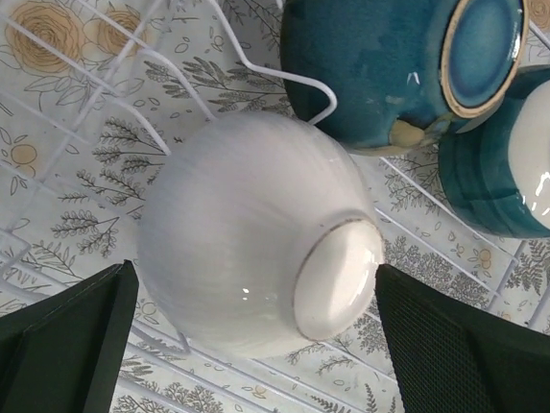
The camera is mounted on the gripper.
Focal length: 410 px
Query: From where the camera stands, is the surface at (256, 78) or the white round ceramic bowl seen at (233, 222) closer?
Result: The white round ceramic bowl seen at (233, 222), it seems.
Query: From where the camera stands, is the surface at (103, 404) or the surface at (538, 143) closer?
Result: The surface at (103, 404), it seems.
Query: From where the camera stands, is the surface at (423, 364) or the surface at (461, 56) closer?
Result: The surface at (423, 364), it seems.
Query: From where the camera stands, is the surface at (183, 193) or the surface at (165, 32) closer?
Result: The surface at (183, 193), it seems.
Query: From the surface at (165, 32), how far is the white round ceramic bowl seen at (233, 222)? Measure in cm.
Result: I'd say 15.2 centimetres.
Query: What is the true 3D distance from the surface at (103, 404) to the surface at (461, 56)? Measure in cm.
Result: approx 18.5 centimetres
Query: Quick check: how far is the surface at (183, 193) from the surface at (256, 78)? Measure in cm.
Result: ~13.3 centimetres
